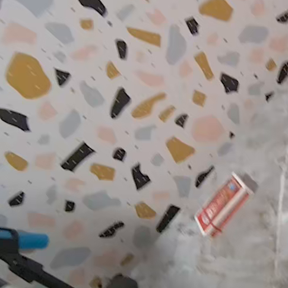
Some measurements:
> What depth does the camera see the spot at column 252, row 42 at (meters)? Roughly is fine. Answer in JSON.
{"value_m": 0.76}
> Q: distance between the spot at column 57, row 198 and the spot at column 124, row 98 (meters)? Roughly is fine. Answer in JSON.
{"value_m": 0.19}
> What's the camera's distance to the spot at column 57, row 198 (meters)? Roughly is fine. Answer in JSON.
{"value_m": 0.76}
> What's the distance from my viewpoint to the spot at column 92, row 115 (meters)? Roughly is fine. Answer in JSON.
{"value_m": 0.75}
